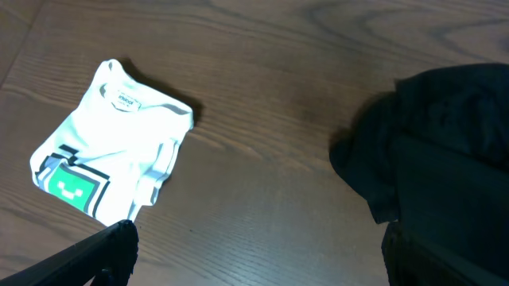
**What horizontal direction in the frame should the cloth at pixel column 103, row 161 be shifted so that it lines up with the gripper?**
right

**quick one: does the black fabric at pixel column 446, row 108 move right or left to get to the cloth at pixel column 103, row 161?**
left

**Moving forward 200 mm, would the gripper's fingertips go farther than the black fabric at pixel column 446, row 108?**
no

**Which is it in the photo: is the black fabric at pixel column 446, row 108 up or down from the cloth at pixel column 103, row 161?**
up

